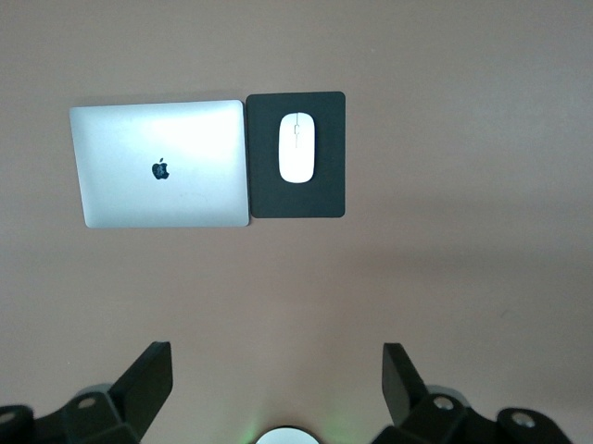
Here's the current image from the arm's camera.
Q1. which one is shorter in length in real life, the mouse or the silver laptop?
A1. mouse

Q2. right or left: where does the mouse have to go to get to the silver laptop?
A2. left

